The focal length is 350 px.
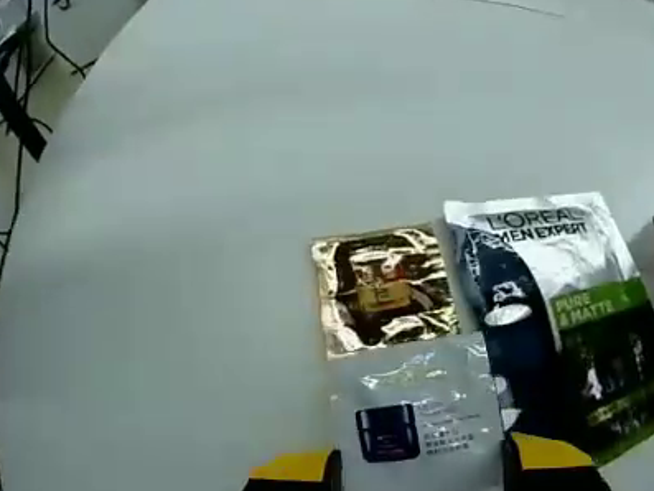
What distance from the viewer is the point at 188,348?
6.38 inches

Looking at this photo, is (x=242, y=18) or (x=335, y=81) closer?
(x=335, y=81)

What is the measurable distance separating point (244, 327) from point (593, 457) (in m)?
0.187

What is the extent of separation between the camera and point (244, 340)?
0.161m

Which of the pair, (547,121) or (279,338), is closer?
(279,338)

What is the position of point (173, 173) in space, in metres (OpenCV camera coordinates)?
(-0.107, -0.049, 0.219)

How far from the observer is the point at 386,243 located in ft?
0.578

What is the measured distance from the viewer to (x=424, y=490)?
0.119 meters

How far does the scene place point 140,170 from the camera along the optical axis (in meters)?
0.226

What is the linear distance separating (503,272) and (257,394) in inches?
5.25

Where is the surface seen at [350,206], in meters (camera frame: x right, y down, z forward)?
(0.012, -0.021, 0.190)

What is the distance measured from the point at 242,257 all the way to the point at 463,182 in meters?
0.132

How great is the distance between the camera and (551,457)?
0.063m

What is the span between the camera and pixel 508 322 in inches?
5.74

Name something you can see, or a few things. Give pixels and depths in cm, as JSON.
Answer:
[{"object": "gold foil sachet", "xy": [383, 290], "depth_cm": 16.4}, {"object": "dark blue label", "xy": [389, 435], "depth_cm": 13.3}, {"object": "white round worktop", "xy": [292, 101], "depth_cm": 24.0}]

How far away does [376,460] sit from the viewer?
0.129 meters

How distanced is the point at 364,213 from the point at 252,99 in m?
0.137

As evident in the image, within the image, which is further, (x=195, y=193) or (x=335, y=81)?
(x=335, y=81)
